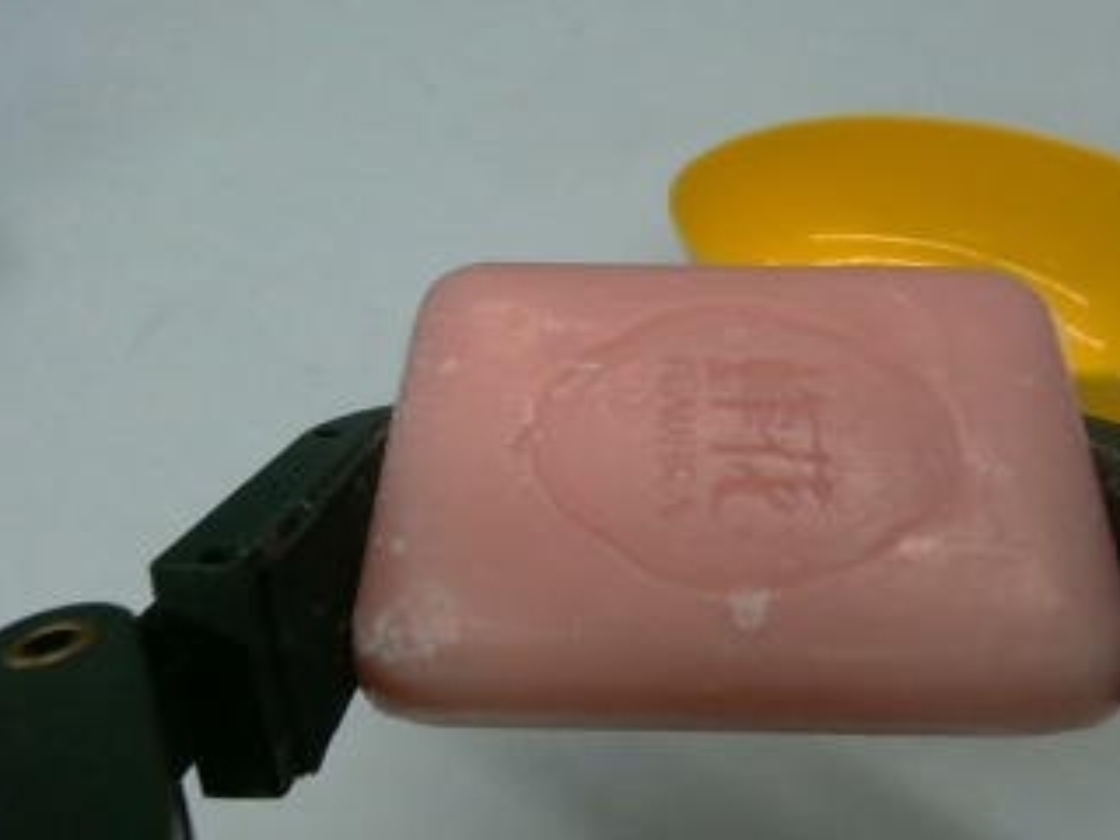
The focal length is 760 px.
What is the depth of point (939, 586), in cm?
6.9
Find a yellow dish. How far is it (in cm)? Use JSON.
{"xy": [894, 190], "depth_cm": 19.6}
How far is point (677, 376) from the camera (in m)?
0.079
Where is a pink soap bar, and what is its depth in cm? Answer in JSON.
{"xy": [740, 519], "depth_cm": 7.1}
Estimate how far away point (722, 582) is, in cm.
6.9
